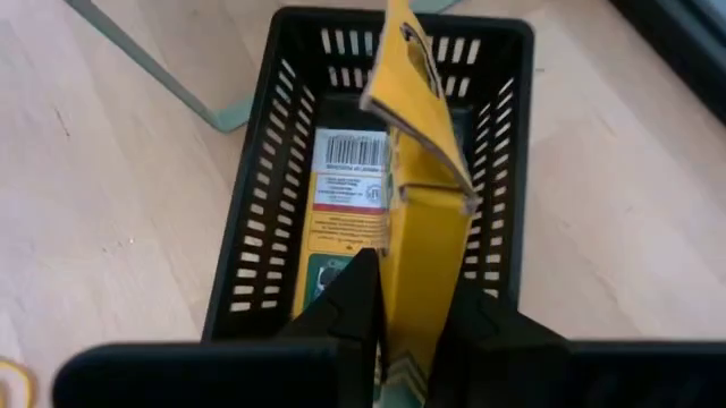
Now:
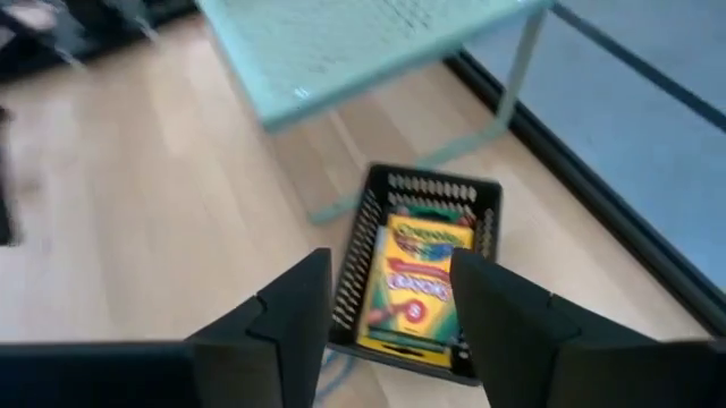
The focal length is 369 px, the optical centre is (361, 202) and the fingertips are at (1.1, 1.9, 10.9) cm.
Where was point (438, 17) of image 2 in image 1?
out of view
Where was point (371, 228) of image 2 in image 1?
[299, 133]
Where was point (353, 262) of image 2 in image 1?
[260, 202]
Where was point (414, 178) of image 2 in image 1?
[368, 36]
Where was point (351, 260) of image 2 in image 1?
[254, 198]
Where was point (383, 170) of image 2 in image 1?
[304, 21]
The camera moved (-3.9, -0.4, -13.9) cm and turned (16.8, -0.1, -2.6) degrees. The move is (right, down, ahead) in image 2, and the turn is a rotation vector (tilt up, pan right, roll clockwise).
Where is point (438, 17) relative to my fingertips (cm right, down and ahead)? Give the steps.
Same point in image 1: out of view, so can't triangulate
Estimated depth ≈ 25.3 cm
Right of the camera = (x − centre x) × depth / focal length = (438 − 361) × 25.3 / 369 = 5.3 cm
Down from the camera = (y − centre y) × depth / focal length = (17 − 202) × 25.3 / 369 = -12.7 cm
Offset = (right, down, depth) − fingertips = (5.3, -12.7, 25.3) − (1.1, 1.9, 10.9) = (4.2, -14.6, 14.4) cm
Would closing now pinch that exact spot? no
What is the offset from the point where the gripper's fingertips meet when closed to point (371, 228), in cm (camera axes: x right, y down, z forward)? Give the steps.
Same point in image 1: (299, 133)
Lens distortion: small
With the camera's turn undone = (299, 133) rotated by (-16.8, 0.1, 2.6) degrees = (301, 239)
Parallax in x = 301 − 371 = -70 px
Pixels from centre = 301 − 361 = -60 px
Depth = (focal length × move right − pixels from centre × move ahead) / parallax = (369 × (-3.9) − (-60) × (-13.9)) / (-70) = (-1439.1 − 834) / (-70) = -2273.1 / (-70) = 32.5 cm
Right of the camera = (x − centre x) × depth / focal length = (371 − 361) × 32.5 / 369 = 0.9 cm
Down from the camera = (y − centre y) × depth / focal length = (228 − 202) × 32.5 / 369 = 2.3 cm
Offset = (right, down, depth) − fingertips = (0.9, 2.3, 32.5) − (1.1, 1.9, 10.9) = (-0.2, 0.4, 21.6) cm
Would closing now pinch that exact spot? no
